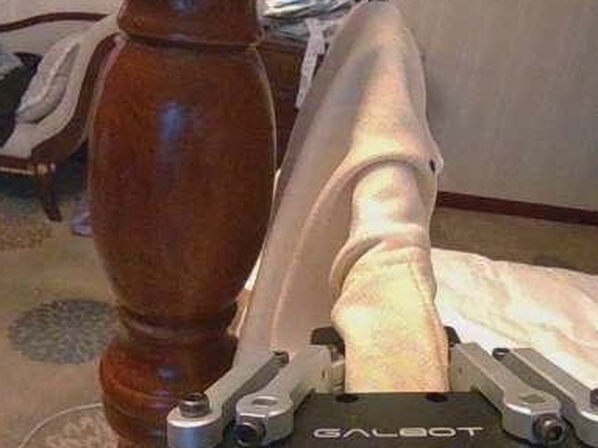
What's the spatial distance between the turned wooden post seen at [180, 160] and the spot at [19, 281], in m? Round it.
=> 2.33
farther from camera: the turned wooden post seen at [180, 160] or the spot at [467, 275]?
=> spot at [467, 275]
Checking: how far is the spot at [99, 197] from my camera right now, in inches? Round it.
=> 10
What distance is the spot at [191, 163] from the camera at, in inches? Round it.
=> 10
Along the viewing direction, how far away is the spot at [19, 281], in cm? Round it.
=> 235
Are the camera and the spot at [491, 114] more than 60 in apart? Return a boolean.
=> True
